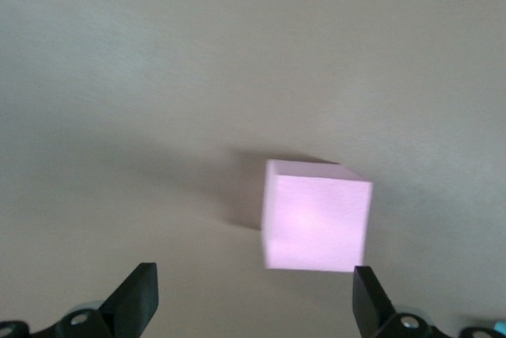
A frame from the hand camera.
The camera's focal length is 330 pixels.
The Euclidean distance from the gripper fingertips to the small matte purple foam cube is 61 millimeters.
